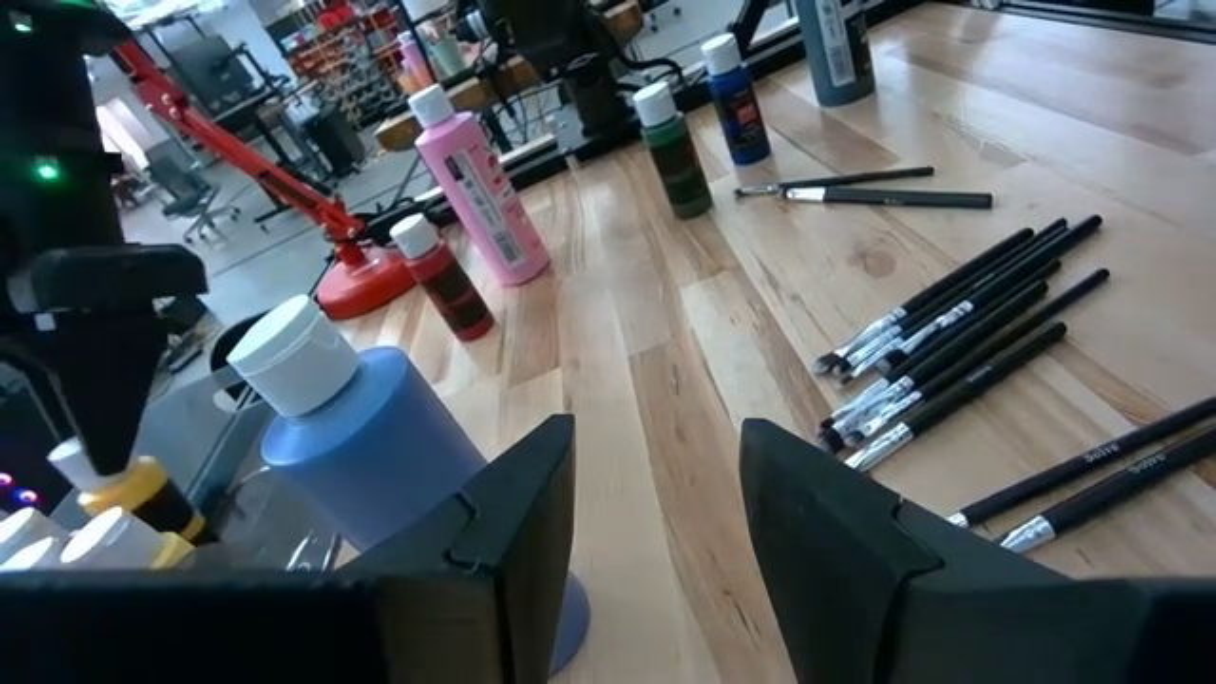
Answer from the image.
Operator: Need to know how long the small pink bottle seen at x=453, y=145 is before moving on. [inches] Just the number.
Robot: 6.4
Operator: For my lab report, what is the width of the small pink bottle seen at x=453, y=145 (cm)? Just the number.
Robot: 4.7
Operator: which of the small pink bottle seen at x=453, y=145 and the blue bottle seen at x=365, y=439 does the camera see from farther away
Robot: small pink bottle
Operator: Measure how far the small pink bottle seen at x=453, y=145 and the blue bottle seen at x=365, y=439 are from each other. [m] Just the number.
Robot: 0.337
